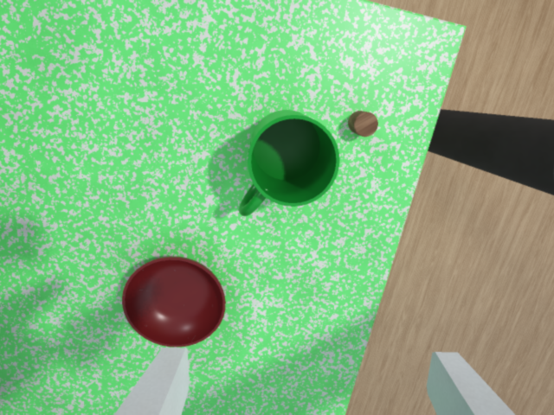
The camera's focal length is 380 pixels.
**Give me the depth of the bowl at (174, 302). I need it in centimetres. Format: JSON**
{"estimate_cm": 46.0}

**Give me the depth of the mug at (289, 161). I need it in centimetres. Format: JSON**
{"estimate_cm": 41.7}

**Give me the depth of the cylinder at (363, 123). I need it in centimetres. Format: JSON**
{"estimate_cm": 38.3}

